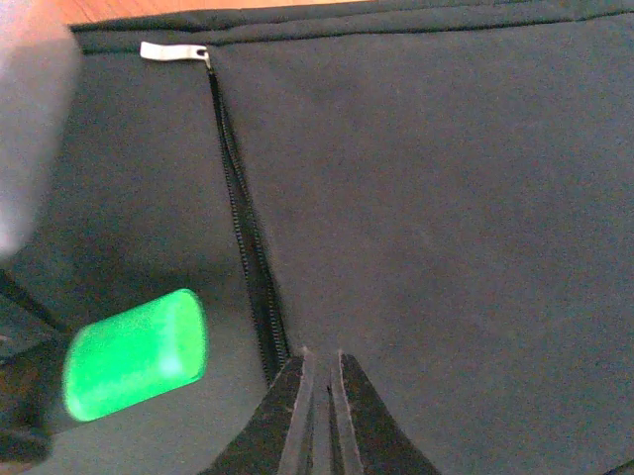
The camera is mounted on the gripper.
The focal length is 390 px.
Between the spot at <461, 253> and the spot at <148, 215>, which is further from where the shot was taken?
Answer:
spot at <461, 253>
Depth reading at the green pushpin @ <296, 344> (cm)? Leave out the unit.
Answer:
not in the image
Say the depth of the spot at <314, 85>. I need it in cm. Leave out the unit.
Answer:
18
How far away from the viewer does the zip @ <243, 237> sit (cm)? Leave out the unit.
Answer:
17
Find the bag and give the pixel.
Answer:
<445, 198>
